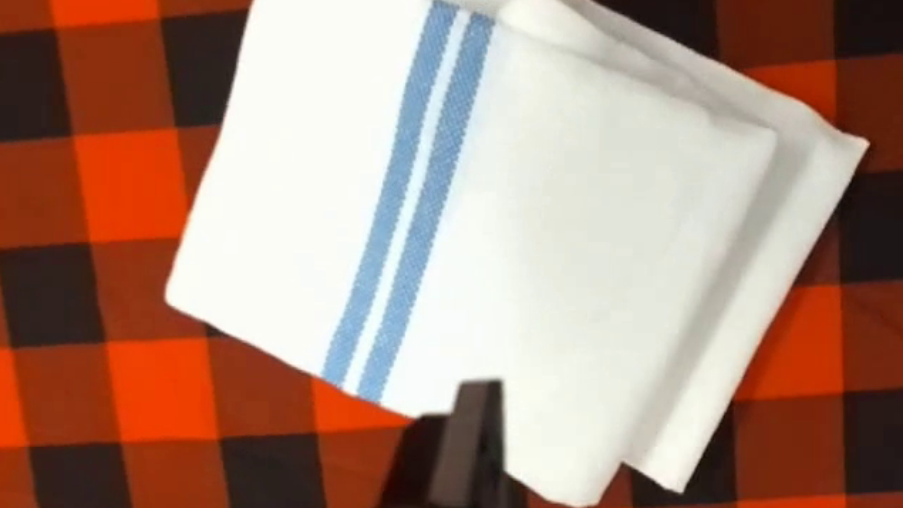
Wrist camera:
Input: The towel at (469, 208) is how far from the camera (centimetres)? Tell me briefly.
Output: In this image, the depth of the towel at (469, 208) is roughly 37.0 cm.
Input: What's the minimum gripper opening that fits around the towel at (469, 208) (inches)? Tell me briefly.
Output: In reality, the towel at (469, 208) is 7.1 in wide.
